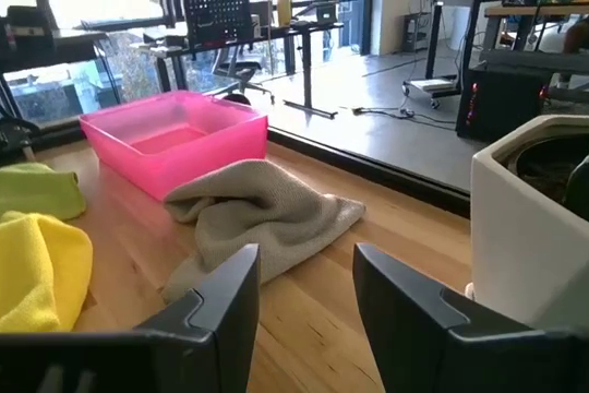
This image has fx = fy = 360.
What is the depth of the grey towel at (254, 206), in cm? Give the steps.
Real size ≈ 11.4 cm
Edge pixels: (245, 159), (269, 279)
Apparent size = √((269 − 245)² + (279 − 159)²) = 122 px
Distance from the camera = focal length × real size ÷ apparent size = 360 × 11.4 ÷ 122 = 33.6 cm
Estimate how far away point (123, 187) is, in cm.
47.1
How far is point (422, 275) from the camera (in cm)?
8.2
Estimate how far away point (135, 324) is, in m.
0.267
